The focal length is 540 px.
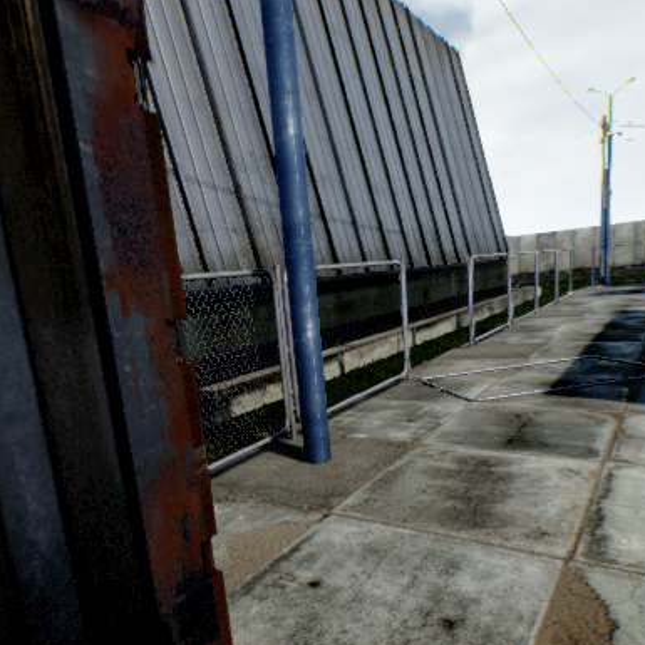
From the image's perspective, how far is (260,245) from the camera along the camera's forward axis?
10.7 metres

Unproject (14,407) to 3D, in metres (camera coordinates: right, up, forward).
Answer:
(-0.72, -0.20, 1.20)

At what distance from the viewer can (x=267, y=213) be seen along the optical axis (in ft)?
36.8

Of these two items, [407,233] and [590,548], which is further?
[407,233]

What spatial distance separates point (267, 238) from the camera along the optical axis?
11.0 meters

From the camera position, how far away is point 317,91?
14302 millimetres

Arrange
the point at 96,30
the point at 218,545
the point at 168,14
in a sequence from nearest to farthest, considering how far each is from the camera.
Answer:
the point at 96,30
the point at 218,545
the point at 168,14

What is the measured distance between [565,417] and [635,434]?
934 millimetres

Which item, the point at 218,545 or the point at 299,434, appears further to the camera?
the point at 299,434

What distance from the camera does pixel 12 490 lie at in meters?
1.18

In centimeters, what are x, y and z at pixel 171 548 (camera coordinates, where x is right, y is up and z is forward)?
(-45, -68, 150)

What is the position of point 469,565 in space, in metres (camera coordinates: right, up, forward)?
(1.01, -1.68, 3.54)

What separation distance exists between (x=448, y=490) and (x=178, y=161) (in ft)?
23.2

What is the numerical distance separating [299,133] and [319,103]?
30.7ft

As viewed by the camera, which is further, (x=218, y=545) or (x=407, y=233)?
(x=407, y=233)

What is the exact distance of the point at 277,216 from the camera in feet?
37.6

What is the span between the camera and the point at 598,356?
10.8 meters

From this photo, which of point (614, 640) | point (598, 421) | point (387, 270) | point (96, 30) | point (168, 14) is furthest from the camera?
point (387, 270)

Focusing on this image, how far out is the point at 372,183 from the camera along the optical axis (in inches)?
622

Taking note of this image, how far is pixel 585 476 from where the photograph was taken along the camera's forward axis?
194 inches

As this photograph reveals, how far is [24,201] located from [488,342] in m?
13.6

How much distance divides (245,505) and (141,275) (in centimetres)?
385

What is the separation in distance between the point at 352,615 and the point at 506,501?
2026 mm
